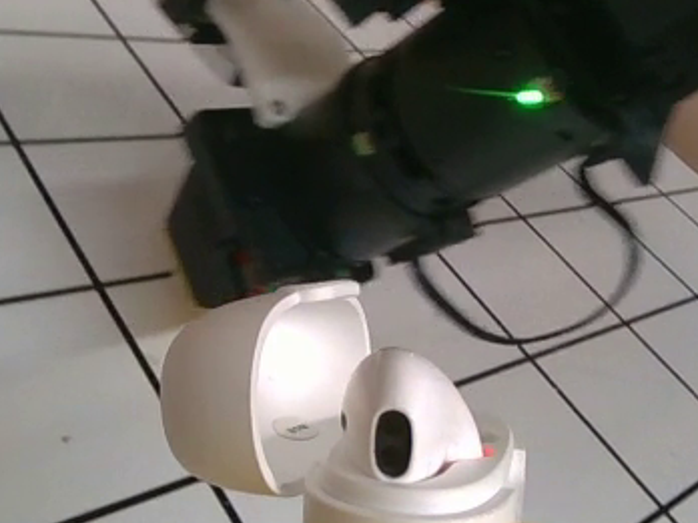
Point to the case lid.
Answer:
[257,393]

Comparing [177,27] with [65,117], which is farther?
[65,117]

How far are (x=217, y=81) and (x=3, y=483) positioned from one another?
31.3 cm

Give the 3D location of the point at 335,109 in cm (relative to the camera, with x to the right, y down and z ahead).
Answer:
(-0.4, -4.7, 24.8)

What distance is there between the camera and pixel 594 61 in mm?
204

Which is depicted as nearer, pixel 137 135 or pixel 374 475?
pixel 374 475

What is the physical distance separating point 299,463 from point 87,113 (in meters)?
0.38

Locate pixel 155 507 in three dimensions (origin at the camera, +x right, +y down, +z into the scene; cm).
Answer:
(-6.7, 8.6, 27.4)

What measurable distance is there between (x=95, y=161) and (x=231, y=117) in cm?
16.4

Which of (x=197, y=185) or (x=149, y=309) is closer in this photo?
(x=197, y=185)

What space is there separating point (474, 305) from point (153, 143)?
7.72 inches

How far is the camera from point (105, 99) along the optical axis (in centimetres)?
44.8

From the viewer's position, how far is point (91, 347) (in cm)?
31.5

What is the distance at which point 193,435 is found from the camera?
7.9cm

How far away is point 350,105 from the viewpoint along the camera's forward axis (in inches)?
9.55

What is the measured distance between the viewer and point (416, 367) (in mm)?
77

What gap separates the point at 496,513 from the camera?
73 mm

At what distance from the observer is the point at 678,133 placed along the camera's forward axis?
80.4 cm
